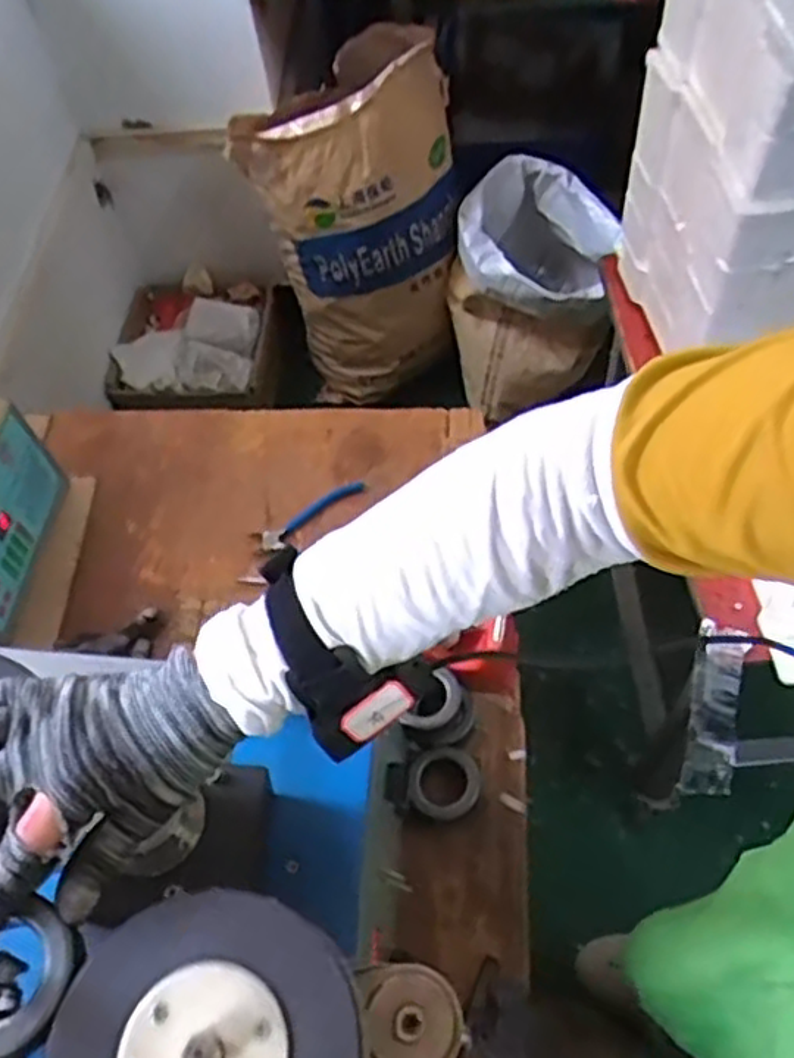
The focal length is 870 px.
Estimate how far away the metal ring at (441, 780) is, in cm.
83.2
